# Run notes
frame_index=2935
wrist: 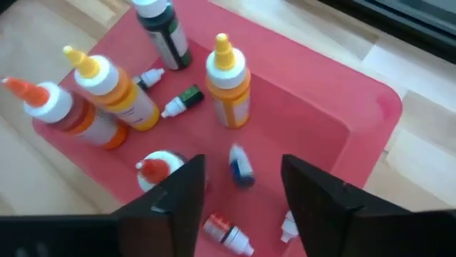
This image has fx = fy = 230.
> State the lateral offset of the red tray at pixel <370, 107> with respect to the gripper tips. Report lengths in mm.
Roughly 118 millimeters right.
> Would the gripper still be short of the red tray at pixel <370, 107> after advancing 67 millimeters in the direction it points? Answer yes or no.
yes
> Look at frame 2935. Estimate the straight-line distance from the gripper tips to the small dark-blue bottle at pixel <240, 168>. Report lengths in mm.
Around 111 millimeters, I'd say.
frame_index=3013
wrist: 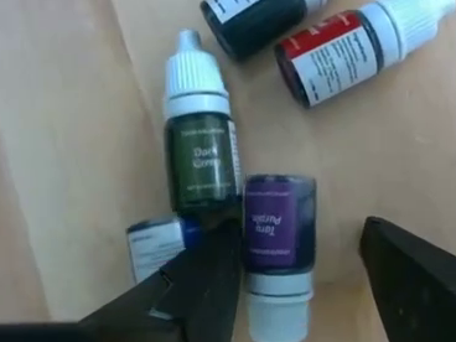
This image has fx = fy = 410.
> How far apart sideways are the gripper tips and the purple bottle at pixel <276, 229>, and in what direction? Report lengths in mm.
That's 10 millimeters left.
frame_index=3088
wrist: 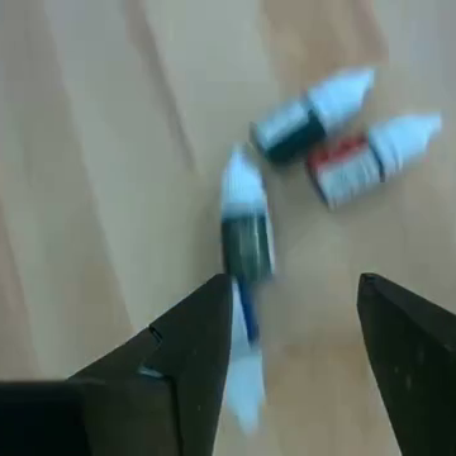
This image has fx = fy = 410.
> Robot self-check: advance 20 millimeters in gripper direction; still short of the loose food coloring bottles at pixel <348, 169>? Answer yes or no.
yes
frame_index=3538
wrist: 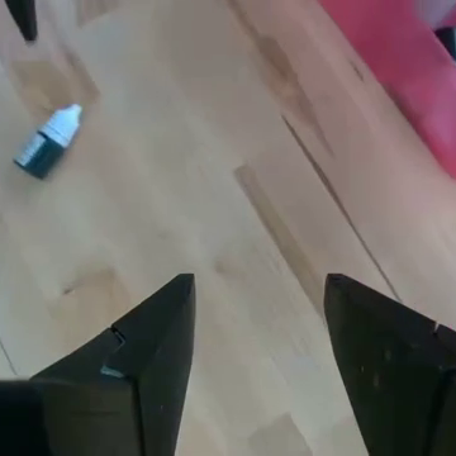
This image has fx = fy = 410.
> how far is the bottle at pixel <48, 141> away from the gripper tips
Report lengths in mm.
Approximately 180 millimeters.
